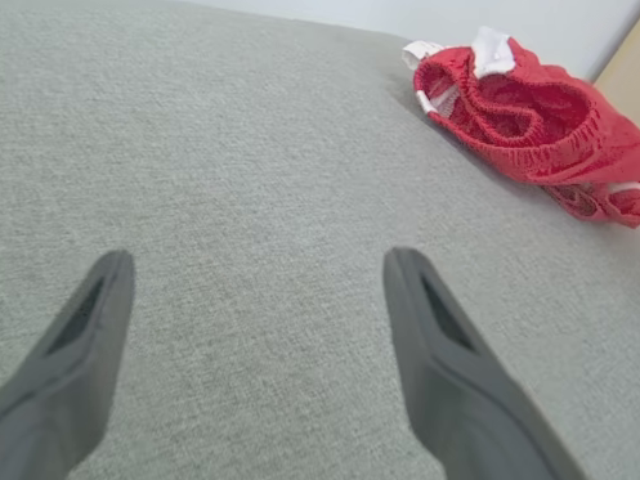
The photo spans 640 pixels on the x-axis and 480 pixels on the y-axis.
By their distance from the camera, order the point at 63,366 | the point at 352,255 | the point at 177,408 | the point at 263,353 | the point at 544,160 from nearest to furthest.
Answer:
the point at 63,366, the point at 177,408, the point at 263,353, the point at 352,255, the point at 544,160

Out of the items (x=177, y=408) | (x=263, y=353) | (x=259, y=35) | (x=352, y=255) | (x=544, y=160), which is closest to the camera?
(x=177, y=408)

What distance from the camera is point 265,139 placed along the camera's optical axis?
29.7 centimetres

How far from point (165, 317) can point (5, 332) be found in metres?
0.05

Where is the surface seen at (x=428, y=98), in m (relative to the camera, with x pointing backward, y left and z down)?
(-0.419, -0.069, -0.092)

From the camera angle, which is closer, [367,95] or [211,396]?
[211,396]

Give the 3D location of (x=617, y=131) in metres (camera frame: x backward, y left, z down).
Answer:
(-0.385, -0.173, -0.063)

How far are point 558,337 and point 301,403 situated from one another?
155mm

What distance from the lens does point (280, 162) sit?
0.934ft

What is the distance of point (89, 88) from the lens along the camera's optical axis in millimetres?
262

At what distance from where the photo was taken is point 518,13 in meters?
1.05

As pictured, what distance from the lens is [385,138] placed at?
1.205 ft

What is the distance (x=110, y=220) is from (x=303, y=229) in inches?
3.18

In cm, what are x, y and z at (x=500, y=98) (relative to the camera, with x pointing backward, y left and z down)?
(-39.1, -10.7, -8.5)

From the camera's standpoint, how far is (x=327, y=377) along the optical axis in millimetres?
201

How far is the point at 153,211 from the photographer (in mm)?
217

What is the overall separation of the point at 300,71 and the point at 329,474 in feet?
0.93

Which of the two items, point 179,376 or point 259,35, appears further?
point 259,35

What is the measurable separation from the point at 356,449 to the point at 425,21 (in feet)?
2.77

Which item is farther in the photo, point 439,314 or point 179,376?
point 179,376

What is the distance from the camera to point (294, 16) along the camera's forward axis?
77.8cm

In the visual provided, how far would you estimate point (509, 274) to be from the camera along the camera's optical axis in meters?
0.31
